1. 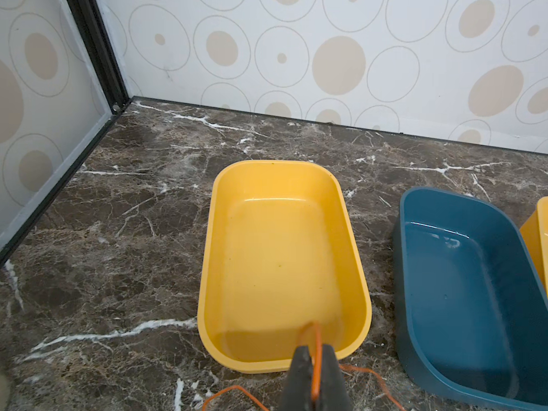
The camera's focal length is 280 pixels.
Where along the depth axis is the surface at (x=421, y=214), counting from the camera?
about 40 cm
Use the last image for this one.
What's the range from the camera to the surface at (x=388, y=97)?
about 56 cm
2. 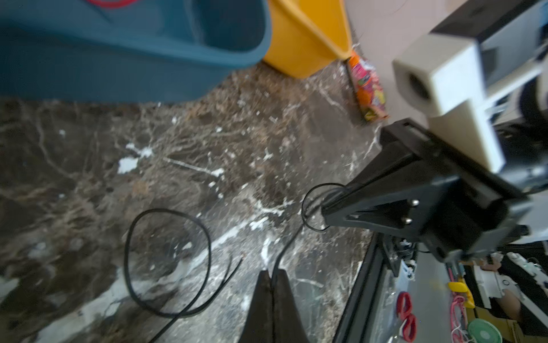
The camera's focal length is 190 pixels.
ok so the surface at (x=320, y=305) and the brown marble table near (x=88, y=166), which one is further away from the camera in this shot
the surface at (x=320, y=305)
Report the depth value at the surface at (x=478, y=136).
about 11 cm
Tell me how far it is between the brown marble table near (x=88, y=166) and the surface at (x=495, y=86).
about 21 cm
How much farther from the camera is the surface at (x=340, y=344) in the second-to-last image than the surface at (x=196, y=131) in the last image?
14 cm
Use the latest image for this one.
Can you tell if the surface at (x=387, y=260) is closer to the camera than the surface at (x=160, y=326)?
nope
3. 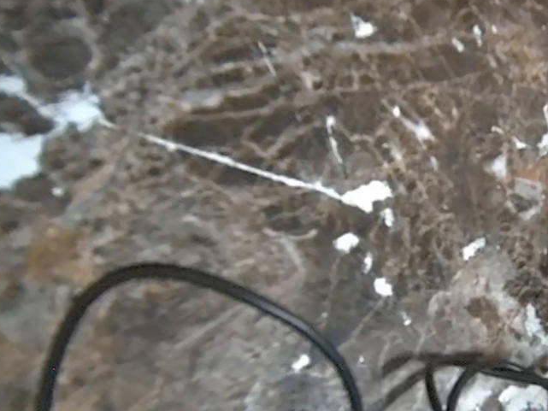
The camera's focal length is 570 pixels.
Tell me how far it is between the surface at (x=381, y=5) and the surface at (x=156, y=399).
about 9 cm
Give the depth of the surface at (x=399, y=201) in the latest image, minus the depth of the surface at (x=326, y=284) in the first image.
-23 cm
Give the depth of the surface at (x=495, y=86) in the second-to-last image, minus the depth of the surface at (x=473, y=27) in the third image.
-4 cm
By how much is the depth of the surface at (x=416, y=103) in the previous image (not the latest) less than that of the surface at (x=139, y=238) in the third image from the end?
27 cm
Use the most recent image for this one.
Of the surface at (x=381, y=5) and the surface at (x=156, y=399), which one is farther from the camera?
the surface at (x=381, y=5)
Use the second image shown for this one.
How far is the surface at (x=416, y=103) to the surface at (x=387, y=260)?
about 28 cm
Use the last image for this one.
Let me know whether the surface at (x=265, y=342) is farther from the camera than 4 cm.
yep
